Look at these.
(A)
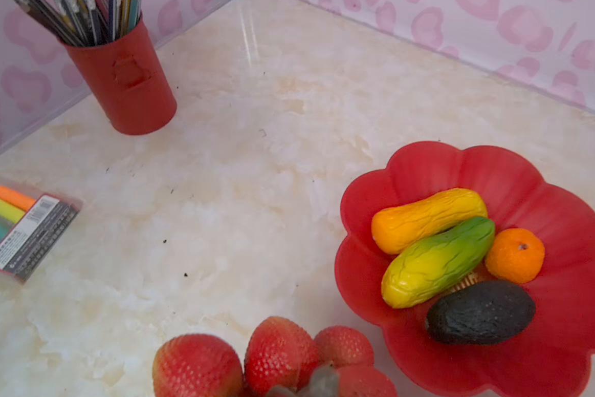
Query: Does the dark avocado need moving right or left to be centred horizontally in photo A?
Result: Left.
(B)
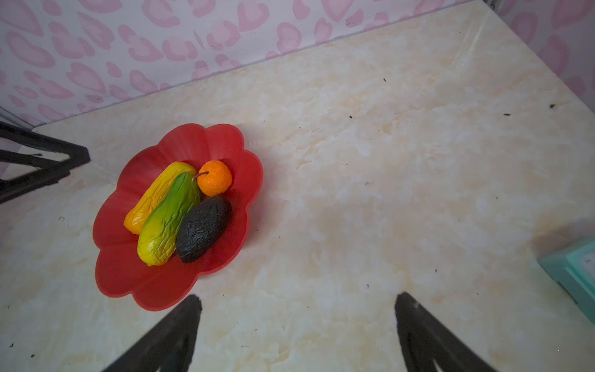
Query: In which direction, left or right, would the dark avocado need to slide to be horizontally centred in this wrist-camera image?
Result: Right.
